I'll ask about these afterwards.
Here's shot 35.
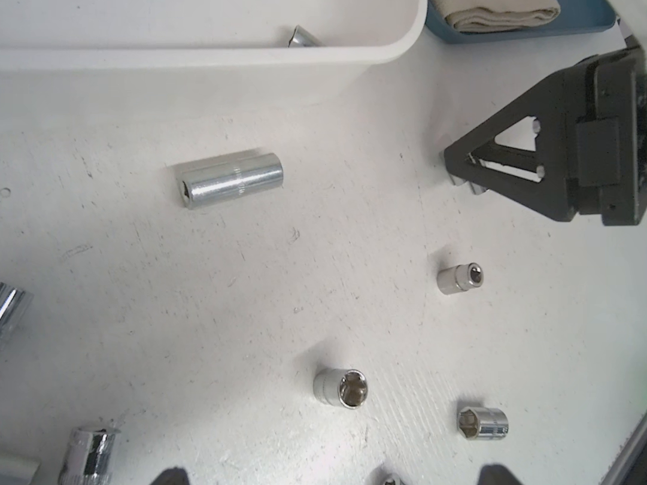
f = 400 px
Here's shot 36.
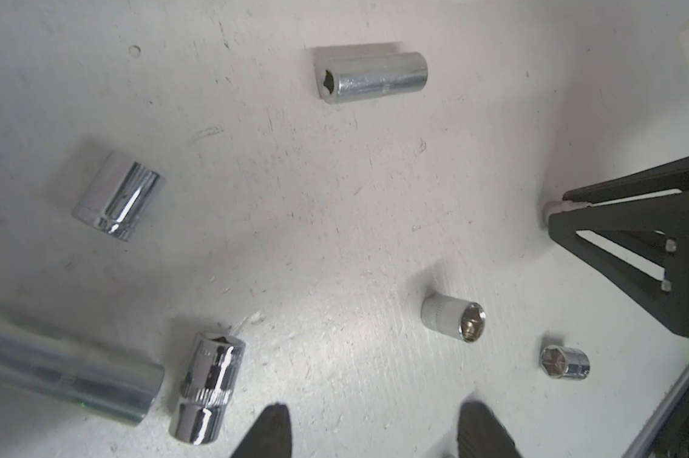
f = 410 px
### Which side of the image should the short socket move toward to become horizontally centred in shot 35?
left

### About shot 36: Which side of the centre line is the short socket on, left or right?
left

